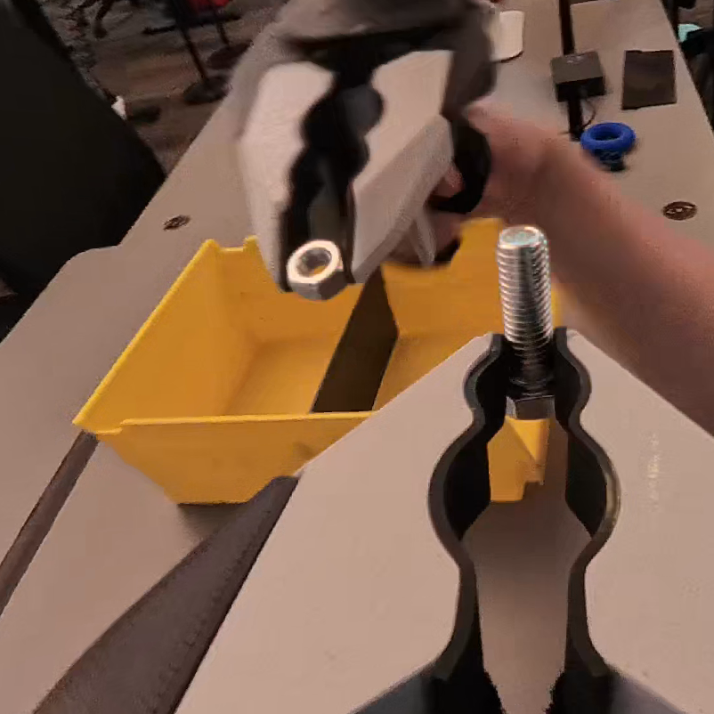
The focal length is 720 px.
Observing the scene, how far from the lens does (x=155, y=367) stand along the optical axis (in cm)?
58.2

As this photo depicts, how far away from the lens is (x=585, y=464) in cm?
9.6

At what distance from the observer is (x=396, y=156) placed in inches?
8.91

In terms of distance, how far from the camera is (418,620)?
0.074m

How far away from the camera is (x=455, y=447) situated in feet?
0.327

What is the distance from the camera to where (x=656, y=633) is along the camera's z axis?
0.218 ft

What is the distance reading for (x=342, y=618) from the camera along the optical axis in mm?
77

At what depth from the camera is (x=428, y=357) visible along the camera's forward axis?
2.024 ft
